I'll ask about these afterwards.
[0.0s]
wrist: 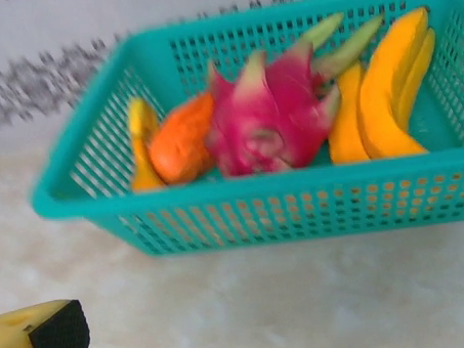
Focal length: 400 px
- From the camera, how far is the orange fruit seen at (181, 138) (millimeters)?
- 360 millimetres
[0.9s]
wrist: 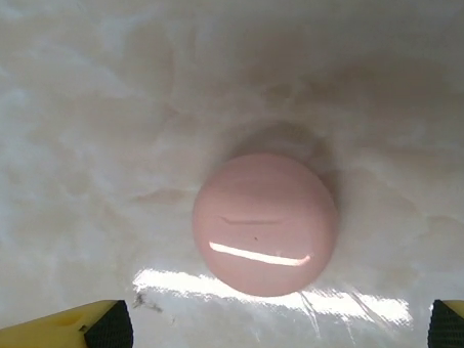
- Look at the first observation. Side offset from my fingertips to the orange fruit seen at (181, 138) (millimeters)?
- Left: 86 millimetres
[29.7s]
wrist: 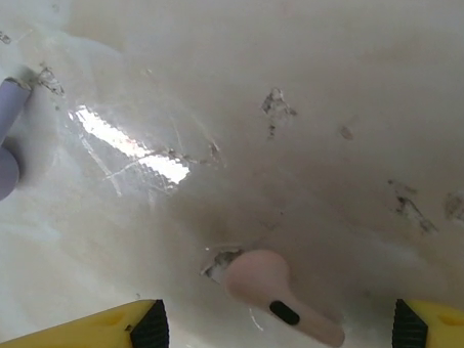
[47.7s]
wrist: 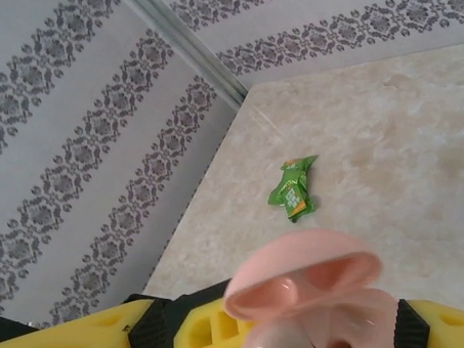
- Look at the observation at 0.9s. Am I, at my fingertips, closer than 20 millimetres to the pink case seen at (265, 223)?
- No
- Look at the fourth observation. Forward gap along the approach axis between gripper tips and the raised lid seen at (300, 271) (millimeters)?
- 19 millimetres
